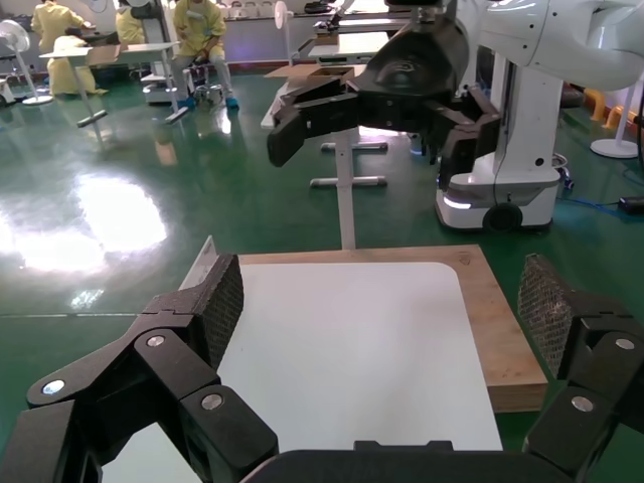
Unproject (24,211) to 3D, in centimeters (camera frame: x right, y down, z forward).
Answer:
(-206.8, -20.6, 320.2)

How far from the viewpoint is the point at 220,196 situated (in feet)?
10.845

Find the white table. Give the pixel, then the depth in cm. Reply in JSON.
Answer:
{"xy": [350, 342], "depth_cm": 78.8}

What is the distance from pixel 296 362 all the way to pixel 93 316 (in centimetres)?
184.2

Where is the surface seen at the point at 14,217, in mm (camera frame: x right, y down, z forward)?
(-2088, -160, 3131)

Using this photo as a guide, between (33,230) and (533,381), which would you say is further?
(33,230)

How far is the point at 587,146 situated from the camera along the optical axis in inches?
144.00

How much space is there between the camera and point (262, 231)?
2874 mm

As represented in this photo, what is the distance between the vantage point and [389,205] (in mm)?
2976

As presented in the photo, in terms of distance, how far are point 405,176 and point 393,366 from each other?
9.144 ft

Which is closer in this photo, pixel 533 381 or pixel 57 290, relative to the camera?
pixel 533 381

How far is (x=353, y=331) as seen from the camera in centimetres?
81.1

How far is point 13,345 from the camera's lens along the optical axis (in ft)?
6.849

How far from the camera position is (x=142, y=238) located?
2846 millimetres

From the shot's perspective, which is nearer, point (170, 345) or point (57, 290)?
point (170, 345)

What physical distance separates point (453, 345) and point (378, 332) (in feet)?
0.448

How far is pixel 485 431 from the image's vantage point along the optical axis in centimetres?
61.9

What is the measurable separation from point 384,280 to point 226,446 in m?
0.879
